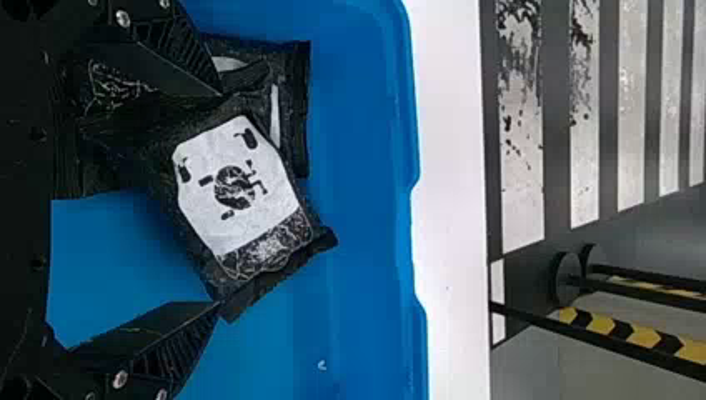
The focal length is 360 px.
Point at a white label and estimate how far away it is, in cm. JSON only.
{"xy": [238, 199], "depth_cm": 19.5}
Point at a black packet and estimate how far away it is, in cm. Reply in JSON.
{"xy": [187, 147], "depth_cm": 18.2}
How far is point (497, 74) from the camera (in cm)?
165.6
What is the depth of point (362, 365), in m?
0.26
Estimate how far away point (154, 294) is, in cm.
21.3
